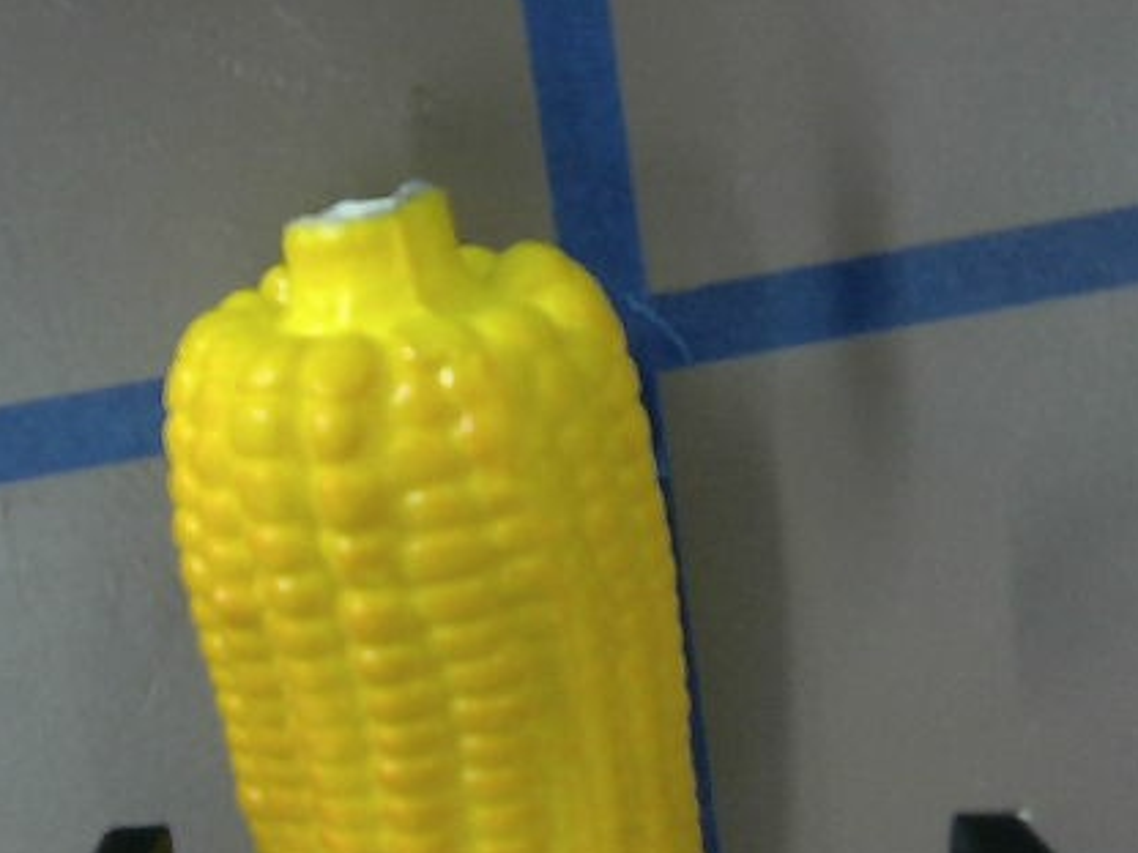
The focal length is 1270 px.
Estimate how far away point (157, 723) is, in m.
0.171
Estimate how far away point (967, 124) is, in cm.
15.1
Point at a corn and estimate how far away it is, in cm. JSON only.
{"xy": [428, 553], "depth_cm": 11.5}
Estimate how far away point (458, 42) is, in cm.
14.6
